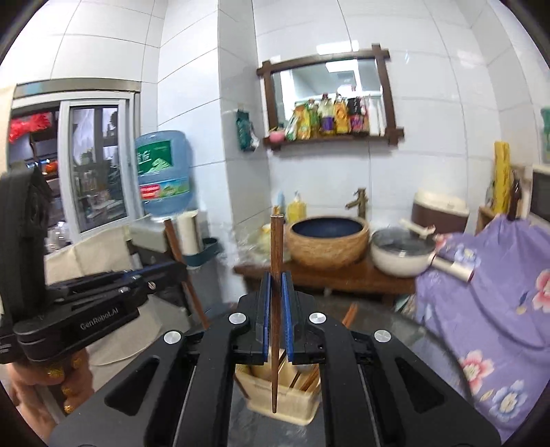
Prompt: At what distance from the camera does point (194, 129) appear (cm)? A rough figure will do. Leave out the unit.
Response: 92

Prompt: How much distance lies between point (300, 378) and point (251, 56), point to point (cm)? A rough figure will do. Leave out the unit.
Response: 148

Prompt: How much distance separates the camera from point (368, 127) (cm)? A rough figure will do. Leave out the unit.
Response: 87

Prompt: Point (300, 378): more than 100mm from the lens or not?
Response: yep

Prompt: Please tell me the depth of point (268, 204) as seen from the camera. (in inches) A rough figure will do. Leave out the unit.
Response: 50

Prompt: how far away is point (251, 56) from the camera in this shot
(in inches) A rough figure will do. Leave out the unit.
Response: 40

